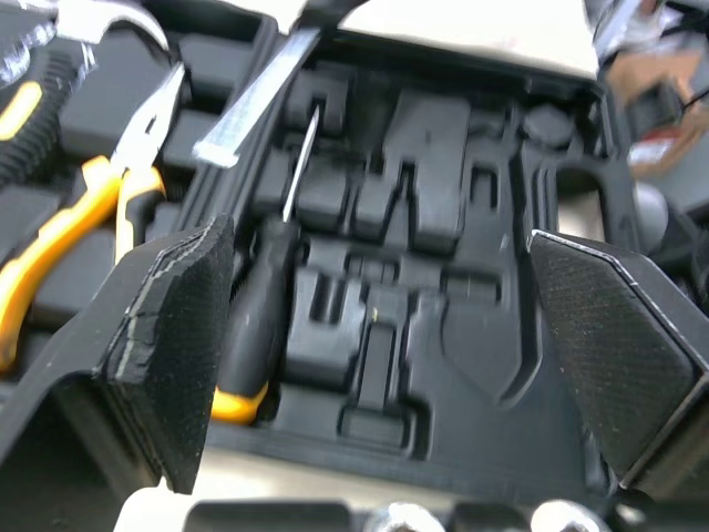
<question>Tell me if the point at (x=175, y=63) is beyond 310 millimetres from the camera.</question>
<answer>no</answer>
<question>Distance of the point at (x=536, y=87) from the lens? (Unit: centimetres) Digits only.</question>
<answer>26.4</answer>
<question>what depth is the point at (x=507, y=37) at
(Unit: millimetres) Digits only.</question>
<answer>317</answer>
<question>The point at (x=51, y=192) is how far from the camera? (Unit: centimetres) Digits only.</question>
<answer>19.8</answer>
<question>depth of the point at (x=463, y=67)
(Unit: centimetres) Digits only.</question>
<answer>25.7</answer>
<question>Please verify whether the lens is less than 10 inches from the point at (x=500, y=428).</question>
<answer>yes</answer>
